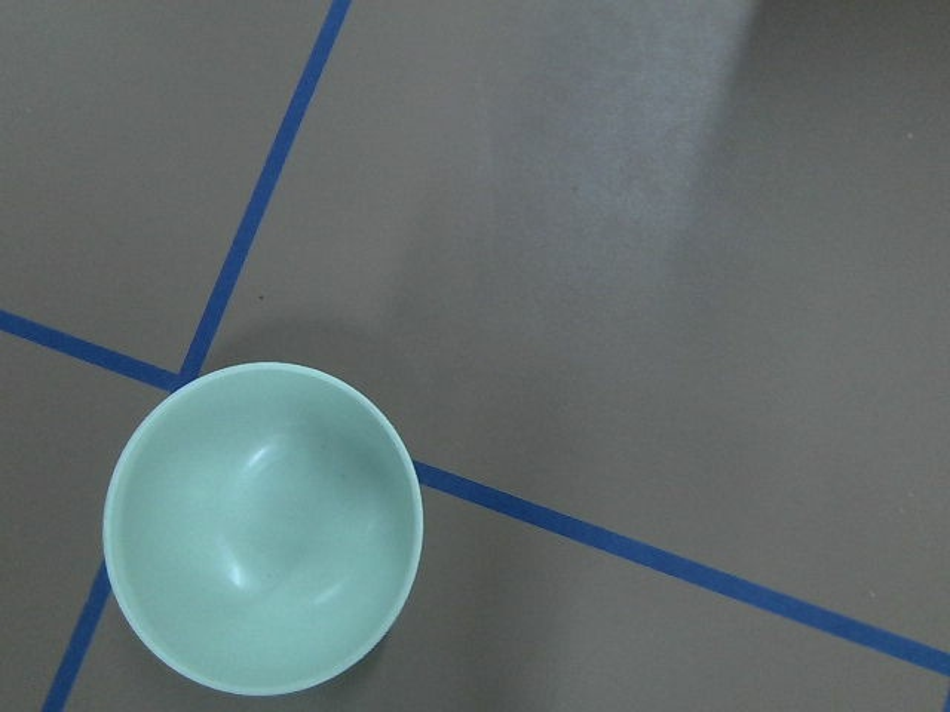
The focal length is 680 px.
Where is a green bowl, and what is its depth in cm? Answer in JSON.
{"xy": [261, 522], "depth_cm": 33.0}
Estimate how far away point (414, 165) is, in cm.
36.0
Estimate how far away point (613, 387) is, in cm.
34.3
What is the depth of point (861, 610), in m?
0.326
